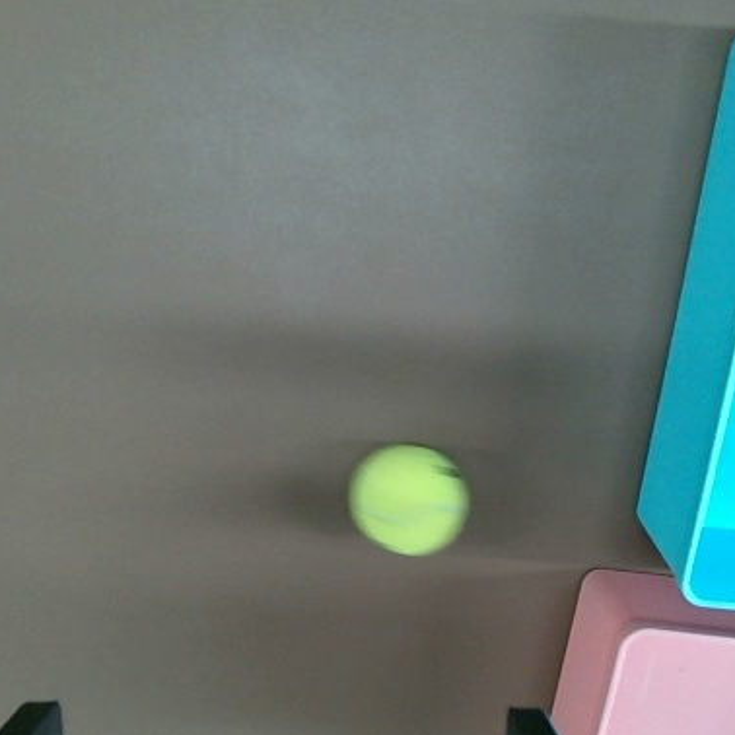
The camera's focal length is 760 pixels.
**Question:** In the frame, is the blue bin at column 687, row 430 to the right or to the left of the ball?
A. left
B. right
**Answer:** B.

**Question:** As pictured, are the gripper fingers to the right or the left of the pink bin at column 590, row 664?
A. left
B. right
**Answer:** A.

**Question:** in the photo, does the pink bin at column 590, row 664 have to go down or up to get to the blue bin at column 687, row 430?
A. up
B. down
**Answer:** A.

